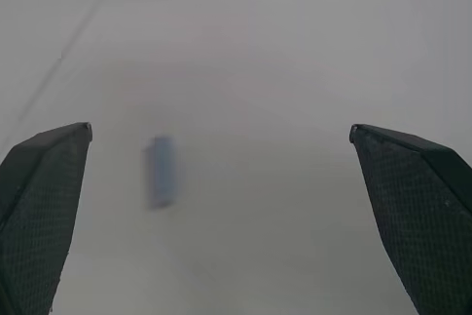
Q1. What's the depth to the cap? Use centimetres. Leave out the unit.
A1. 18.1

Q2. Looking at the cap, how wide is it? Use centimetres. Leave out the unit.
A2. 1.4

